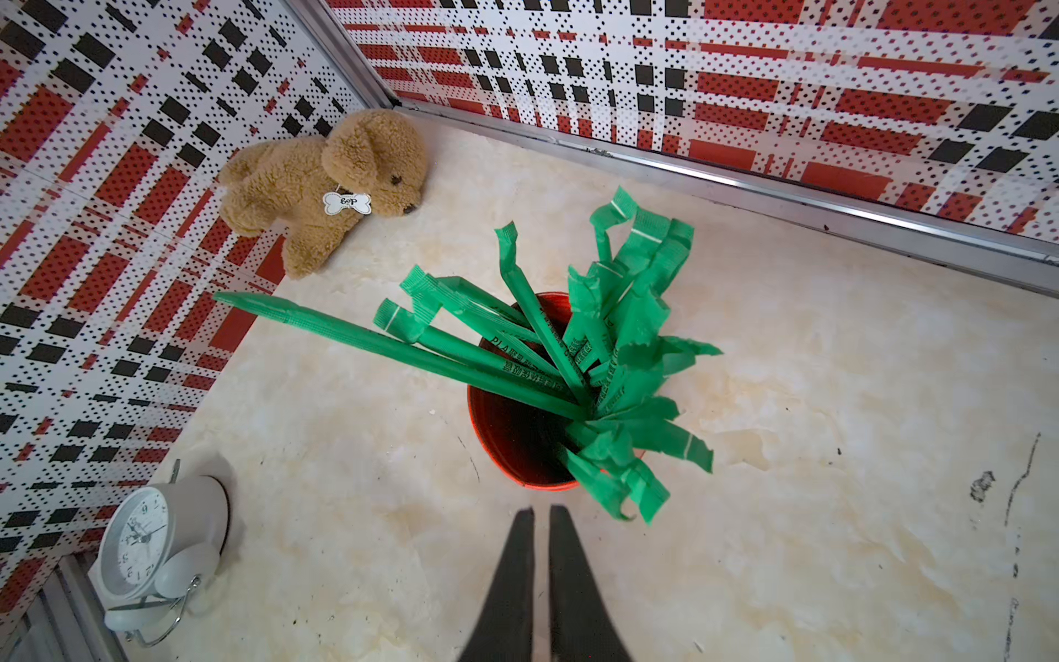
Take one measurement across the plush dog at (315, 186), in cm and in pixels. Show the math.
Real size ≈ 22.4 cm
Endpoints: (238, 234), (413, 127)
Apparent size = √((413 − 238)² + (234 − 127)²) = 205 px
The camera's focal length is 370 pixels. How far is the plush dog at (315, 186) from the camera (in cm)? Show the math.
Depth = focal length × real size / apparent size = 370 × 22.4 / 205 = 40.4 cm
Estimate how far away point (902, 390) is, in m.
0.284
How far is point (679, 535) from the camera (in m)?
0.297
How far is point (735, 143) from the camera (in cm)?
38.7
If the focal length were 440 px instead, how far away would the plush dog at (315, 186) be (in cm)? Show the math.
Depth = focal length × real size / apparent size = 440 × 22.4 / 205 = 48.1 cm
